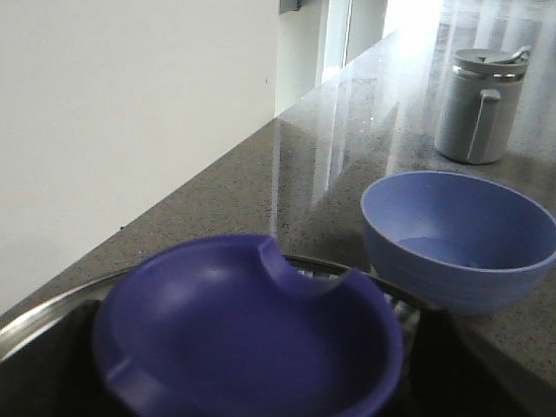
<question>What distance is the grey lidded jug @ (x=482, y=103) from the camera at?</question>
<answer>About 57.7 centimeters.</answer>
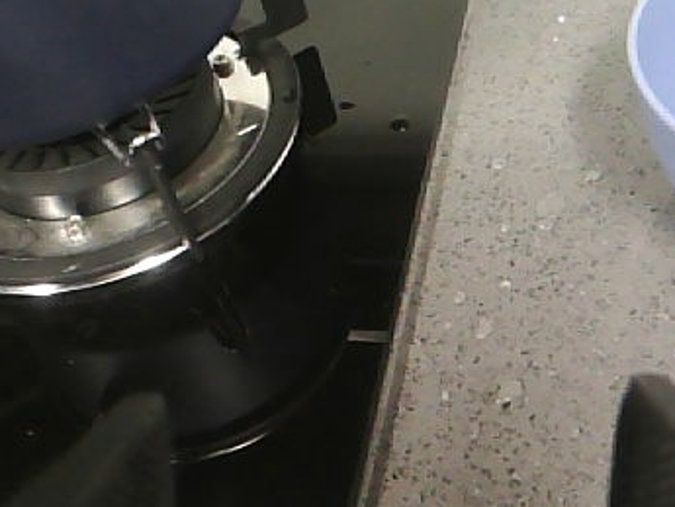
<question>What distance is the spot at pixel (x=284, y=314) from the camera at?</question>
<answer>About 34.9 centimeters.</answer>
